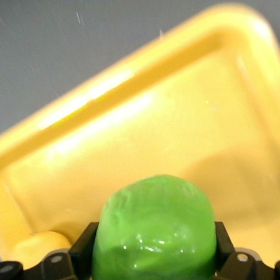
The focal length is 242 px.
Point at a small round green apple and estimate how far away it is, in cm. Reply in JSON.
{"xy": [154, 233], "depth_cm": 11.9}
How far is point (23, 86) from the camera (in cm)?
24.5
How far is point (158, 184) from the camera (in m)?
0.147
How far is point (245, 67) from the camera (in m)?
0.202
